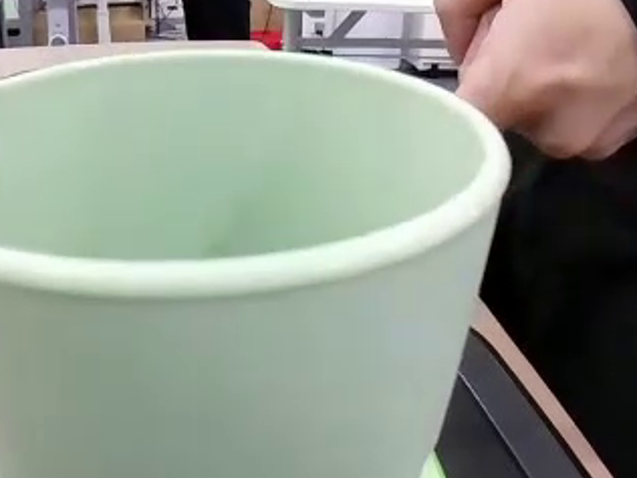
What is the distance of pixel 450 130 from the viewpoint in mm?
101

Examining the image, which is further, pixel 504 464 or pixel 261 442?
pixel 504 464

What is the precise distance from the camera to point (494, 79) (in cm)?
25.1

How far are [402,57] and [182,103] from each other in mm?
3784

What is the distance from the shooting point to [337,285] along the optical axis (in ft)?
0.201

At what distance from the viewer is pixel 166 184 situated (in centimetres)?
12.8

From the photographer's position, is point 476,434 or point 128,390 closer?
point 128,390

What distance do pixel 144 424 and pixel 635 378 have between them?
38.4 centimetres

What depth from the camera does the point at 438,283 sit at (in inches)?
2.78

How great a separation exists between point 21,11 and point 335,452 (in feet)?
9.541

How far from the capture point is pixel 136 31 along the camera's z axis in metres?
3.381

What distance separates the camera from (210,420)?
0.213 feet

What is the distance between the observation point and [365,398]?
72mm

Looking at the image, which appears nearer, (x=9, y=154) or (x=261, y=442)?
(x=261, y=442)

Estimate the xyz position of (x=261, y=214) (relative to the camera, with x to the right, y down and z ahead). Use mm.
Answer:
(-10, -4, 132)

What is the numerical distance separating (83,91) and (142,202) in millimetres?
23

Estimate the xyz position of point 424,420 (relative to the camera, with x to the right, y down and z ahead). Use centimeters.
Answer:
(1.3, 2.1, 8.4)

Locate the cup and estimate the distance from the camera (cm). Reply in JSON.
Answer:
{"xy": [194, 349], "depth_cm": 6.0}
